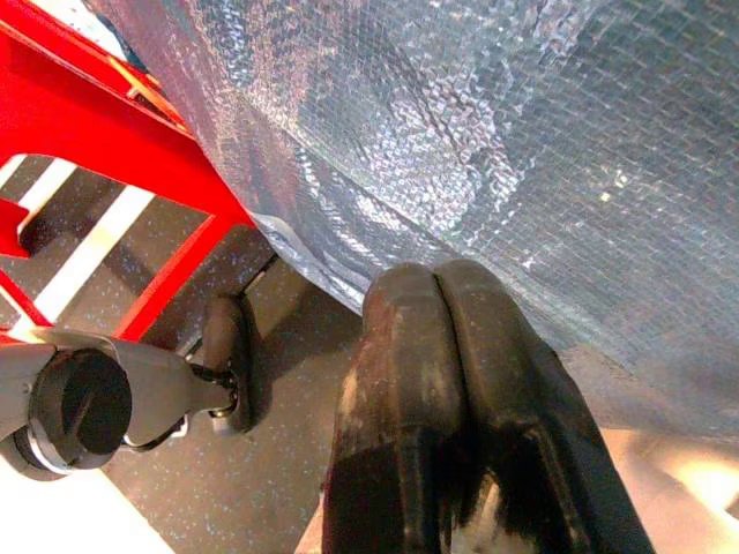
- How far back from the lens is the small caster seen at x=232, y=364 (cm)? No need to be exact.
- 64 centimetres
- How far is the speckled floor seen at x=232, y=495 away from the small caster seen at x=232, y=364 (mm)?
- 207 millimetres
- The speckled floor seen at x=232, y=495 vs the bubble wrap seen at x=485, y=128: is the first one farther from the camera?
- yep
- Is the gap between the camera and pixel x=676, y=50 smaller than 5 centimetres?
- nope
